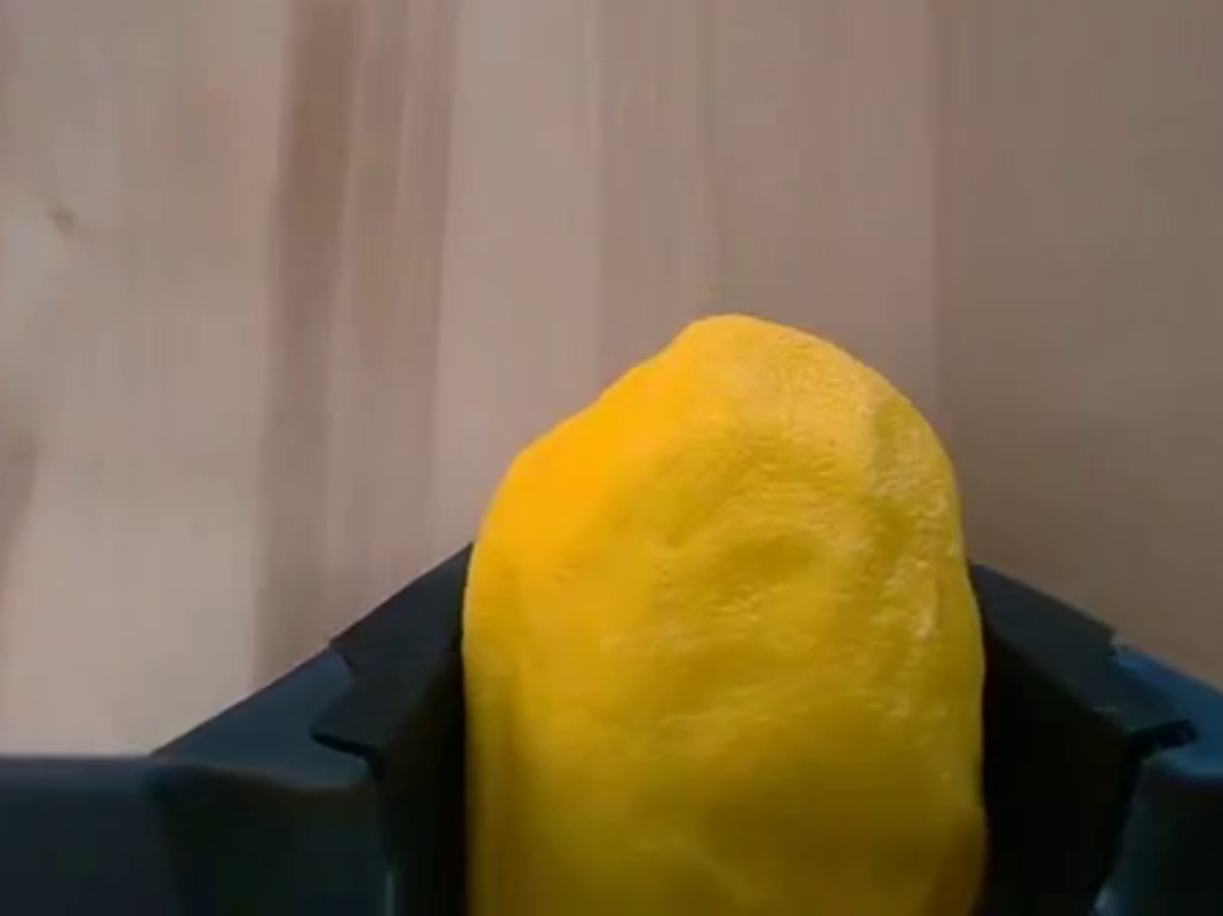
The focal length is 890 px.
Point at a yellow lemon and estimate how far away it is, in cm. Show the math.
Position in the image: (725, 656)
Edges: (464, 615), (974, 615)
Span in pixels = 974 − 464 = 510 px
Physical span ≈ 4.4 cm
Depth = focal length × physical span / span in pixels = 890 × 4.4 / 510 = 7.7 cm
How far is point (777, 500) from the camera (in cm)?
7.4
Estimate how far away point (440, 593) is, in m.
0.086
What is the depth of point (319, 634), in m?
0.120
